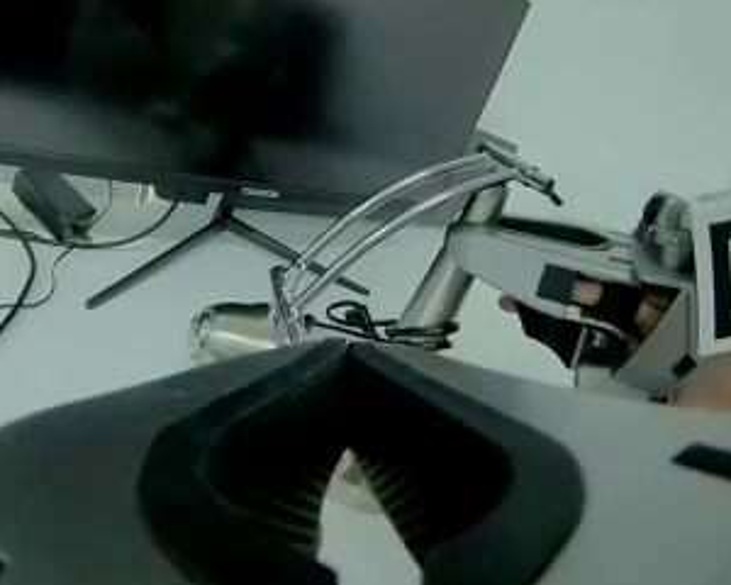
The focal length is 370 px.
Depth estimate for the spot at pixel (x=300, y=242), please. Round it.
53 centimeters
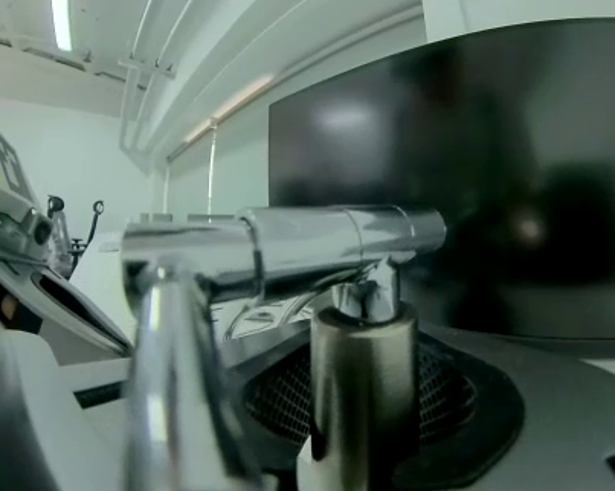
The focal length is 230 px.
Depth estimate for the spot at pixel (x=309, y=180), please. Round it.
34 centimeters
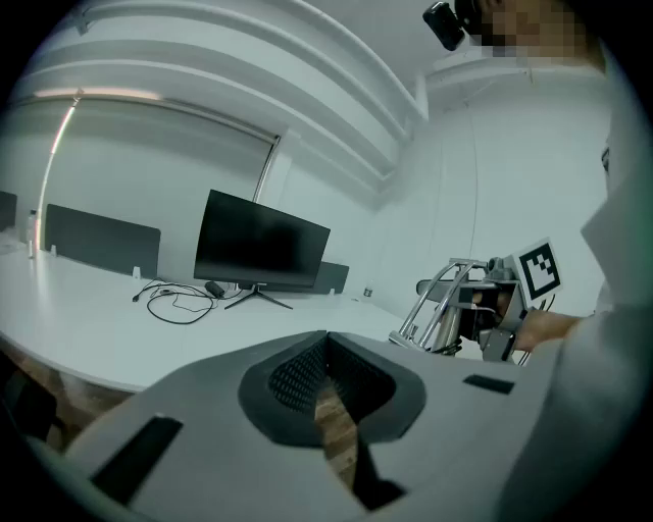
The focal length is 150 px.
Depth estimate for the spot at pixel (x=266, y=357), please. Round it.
6 centimeters
